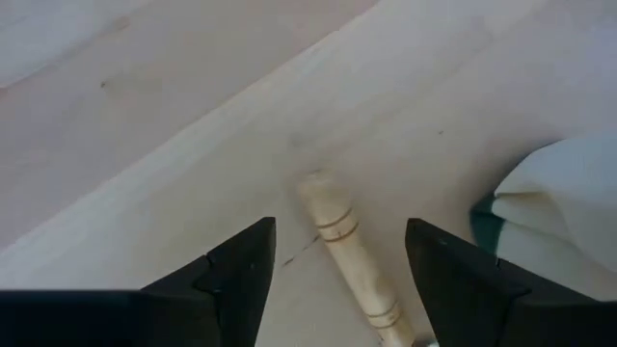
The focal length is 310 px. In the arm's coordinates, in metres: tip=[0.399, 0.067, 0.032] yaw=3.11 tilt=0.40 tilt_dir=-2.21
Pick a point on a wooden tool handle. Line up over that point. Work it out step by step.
Wooden tool handle: pixel (344, 252)
Spot straight below the gripper: (320, 219)
Error right in the picture ≈ 0.011 m
Error up in the picture ≈ -0.015 m
Picture right, in the arm's axes = (cos(yaw), sin(yaw)) = (cos(3.11), sin(3.11)) = (-1.000, 0.032)
Picture up, in the arm's axes = (-sin(yaw), cos(yaw)) = (-0.032, -1.000)
Move = error right · picture right + error up · picture up = 0.011 · (-1.000, 0.032) + (-0.015) · (-0.032, -1.000) = (-0.011, 0.015) m
Target = tip + move = (0.399, 0.067) + (-0.011, 0.015) = (0.388, 0.082) m
Length of the move = √((-0.011)² + 0.015²) = 0.019 m
Lined up already (within 0.02 m)? 0.019 < 0.02, so yes
